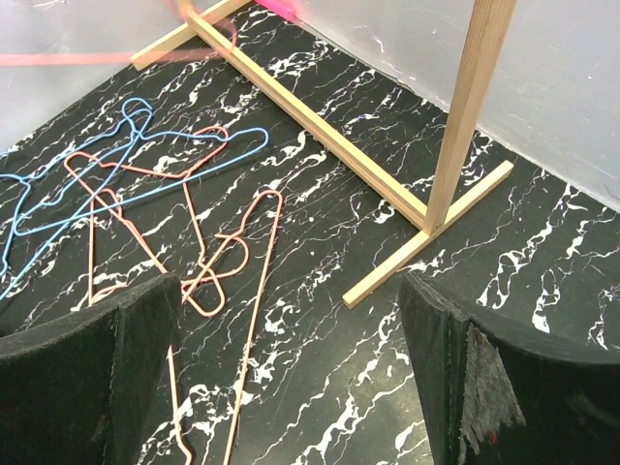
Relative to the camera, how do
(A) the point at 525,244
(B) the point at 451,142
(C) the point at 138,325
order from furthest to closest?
(A) the point at 525,244, (B) the point at 451,142, (C) the point at 138,325

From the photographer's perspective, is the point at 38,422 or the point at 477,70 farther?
the point at 477,70

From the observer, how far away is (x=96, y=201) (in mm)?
576

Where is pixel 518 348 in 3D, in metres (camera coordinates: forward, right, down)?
(0.072, 0.040, 0.021)

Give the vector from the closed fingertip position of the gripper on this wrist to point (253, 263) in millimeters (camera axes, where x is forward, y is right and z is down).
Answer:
(342, -66, 18)

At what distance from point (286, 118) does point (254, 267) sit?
24.8cm

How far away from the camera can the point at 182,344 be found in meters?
0.458

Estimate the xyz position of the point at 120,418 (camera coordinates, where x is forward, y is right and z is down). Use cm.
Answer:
(9.9, -5.0, 4.8)

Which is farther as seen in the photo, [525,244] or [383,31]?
[383,31]

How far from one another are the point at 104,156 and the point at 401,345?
0.540 metres

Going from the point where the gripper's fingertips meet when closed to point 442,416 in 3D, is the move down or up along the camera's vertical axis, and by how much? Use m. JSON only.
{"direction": "down", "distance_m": 0.034}

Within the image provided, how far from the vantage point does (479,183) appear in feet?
1.533

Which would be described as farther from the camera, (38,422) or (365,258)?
(365,258)

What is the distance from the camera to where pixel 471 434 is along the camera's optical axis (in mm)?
90

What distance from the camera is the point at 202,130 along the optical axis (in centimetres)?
60.6

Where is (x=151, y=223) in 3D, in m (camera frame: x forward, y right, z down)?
(0.543, -0.228, -0.018)

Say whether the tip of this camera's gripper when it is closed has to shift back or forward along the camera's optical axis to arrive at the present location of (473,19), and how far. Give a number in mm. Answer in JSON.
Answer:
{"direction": "forward", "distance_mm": 64}

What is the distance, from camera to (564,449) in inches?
2.50

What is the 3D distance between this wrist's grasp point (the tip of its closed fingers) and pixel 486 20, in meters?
0.182

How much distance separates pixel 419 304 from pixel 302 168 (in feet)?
1.440

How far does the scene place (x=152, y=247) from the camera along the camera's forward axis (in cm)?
52.5

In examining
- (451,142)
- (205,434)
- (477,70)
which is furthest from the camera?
(205,434)

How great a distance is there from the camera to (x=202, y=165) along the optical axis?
1.890 ft

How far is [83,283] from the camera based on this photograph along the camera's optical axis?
0.517 m

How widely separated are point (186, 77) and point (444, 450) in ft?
2.328

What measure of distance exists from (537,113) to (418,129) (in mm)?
150

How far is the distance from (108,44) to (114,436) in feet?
2.565
